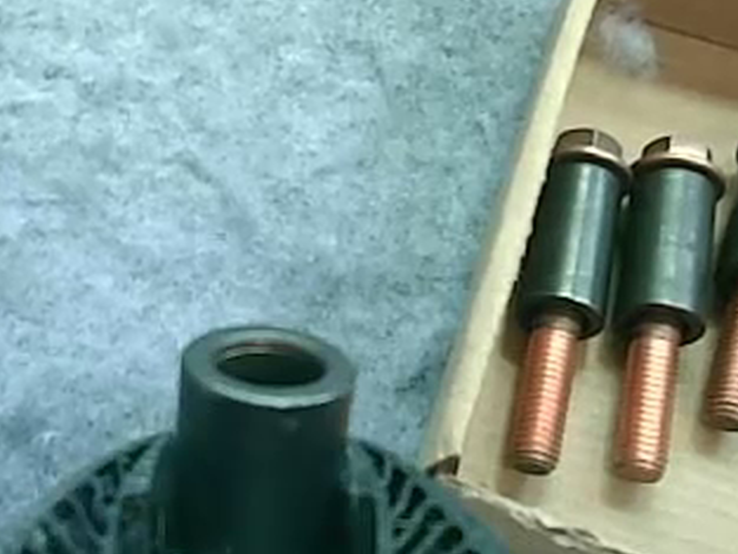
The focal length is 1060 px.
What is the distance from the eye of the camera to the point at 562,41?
195mm

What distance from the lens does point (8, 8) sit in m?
0.249

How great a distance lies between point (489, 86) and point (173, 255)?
3.45 inches

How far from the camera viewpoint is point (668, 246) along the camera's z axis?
21.5 centimetres

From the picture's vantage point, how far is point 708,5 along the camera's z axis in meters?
0.258

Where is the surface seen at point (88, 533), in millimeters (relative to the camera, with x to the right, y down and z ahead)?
(-28, 26, 106)

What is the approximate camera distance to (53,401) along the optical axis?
20.1 cm

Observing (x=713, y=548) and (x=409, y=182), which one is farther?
(x=409, y=182)

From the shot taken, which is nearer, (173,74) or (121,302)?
(121,302)

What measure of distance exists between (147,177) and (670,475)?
123mm

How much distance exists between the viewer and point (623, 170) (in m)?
0.224

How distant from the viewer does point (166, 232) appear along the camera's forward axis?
8.79 inches

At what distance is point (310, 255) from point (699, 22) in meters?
0.115

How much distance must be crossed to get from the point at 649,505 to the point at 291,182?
0.099 m

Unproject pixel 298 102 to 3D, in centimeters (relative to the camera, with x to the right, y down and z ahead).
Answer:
(-1.6, -4.1, 24.5)

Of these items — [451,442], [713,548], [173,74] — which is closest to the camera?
[451,442]

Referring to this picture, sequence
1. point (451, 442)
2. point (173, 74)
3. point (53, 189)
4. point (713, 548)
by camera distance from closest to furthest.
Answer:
point (451, 442), point (713, 548), point (53, 189), point (173, 74)

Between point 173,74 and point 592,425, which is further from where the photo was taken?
point 173,74

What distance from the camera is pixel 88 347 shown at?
0.681ft

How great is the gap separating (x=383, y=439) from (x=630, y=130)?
9.8 centimetres

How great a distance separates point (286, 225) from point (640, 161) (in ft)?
0.248

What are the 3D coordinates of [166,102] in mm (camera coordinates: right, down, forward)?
(-46, -40, 241)

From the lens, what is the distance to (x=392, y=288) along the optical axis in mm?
223
